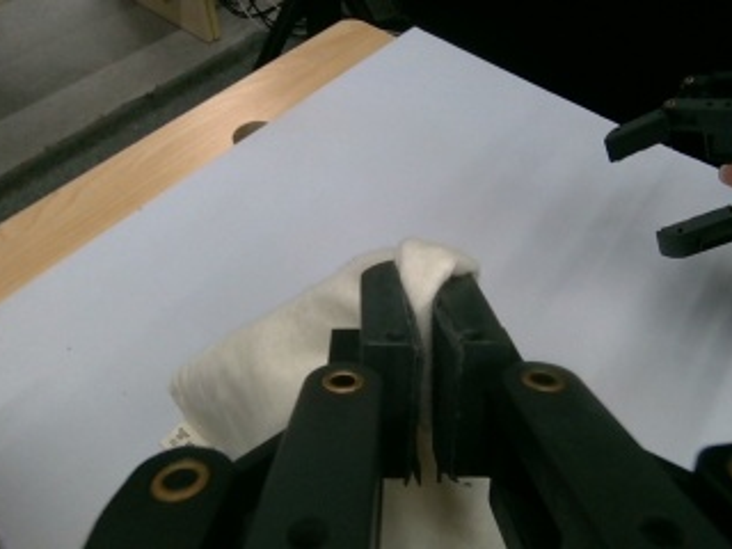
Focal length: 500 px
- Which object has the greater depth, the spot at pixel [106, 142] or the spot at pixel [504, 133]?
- the spot at pixel [106, 142]
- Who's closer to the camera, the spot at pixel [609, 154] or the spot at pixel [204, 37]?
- the spot at pixel [609, 154]
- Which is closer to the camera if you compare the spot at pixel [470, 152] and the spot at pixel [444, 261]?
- the spot at pixel [444, 261]
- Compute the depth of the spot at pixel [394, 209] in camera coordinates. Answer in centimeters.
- 43.4 centimetres
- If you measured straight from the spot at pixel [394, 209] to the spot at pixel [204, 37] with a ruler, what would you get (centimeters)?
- 147.0 centimetres
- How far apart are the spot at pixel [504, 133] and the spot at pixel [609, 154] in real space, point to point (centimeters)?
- 15.8 centimetres
